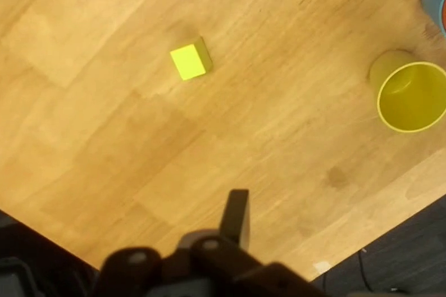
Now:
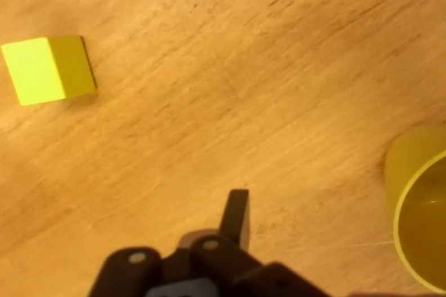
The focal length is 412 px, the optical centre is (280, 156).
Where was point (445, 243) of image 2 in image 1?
[403, 111]
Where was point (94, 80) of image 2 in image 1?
[210, 59]
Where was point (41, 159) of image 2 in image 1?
[185, 105]
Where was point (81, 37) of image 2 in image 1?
[201, 37]
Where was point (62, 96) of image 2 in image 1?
[204, 72]
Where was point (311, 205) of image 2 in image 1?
[333, 104]
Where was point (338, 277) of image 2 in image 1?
[352, 140]
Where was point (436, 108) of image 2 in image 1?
[392, 42]
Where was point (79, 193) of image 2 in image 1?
[208, 120]
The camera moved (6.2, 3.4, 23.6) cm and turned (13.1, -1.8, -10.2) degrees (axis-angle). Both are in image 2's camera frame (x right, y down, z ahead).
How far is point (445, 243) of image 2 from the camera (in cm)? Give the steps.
Same point in image 1: (403, 111)
Lens distortion: small
With the camera's turn undone = (403, 111) rotated by (-13.1, 1.8, 10.2) degrees = (416, 229)
Disparity in x = 416 - 445 = -29 px
Pixels from centre = 416 - 280 = 136 px
Depth = (focal length * move right - pixels from centre * move ahead) / disparity = (412 * 6.2 - 136 * 23.6) / (-29) = (2554.4 - 3209.6) / (-29) = -655.2 / (-29) = 22.6 cm
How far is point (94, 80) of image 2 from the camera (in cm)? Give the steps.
Same point in image 1: (210, 59)
Lens distortion: small
With the camera's turn undone = (210, 59) rotated by (-13.1, 1.8, 10.2) degrees = (235, 145)
Disparity in x = 235 - 94 = 141 px
Pixels from centre = 235 - 280 = -45 px
Depth = (focal length * move right - pixels from centre * move ahead) / disparity = (412 * 6.2 - (-45) * 23.6) / 141 = (2554.4 - (-1062)) / 141 = 3616.4 / 141 = 25.6 cm
